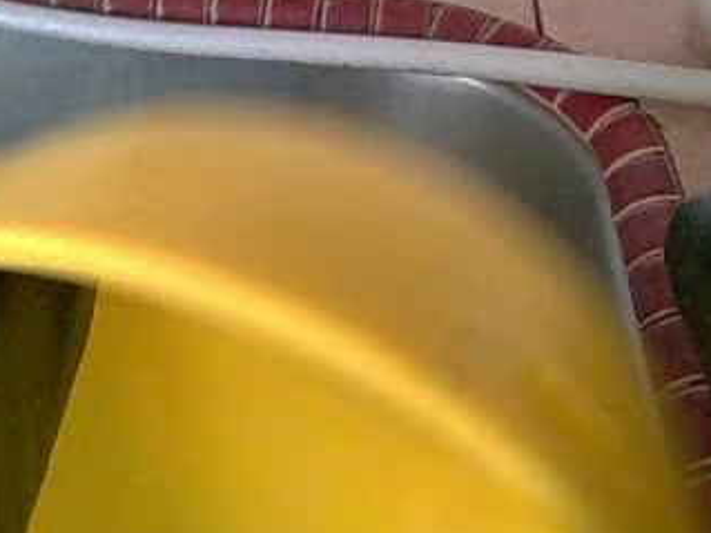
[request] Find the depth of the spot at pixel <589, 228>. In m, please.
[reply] approx. 0.244 meters
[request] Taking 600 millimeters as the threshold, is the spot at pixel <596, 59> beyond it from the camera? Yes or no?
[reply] no
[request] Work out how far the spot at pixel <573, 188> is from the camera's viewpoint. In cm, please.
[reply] approx. 25.5 centimeters
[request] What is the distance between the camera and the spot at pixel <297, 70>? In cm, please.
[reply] approx. 29.4 centimeters
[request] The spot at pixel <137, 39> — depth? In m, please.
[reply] approx. 0.289 meters
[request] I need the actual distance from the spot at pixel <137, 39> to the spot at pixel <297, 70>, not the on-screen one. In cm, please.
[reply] approx. 5.4 centimeters
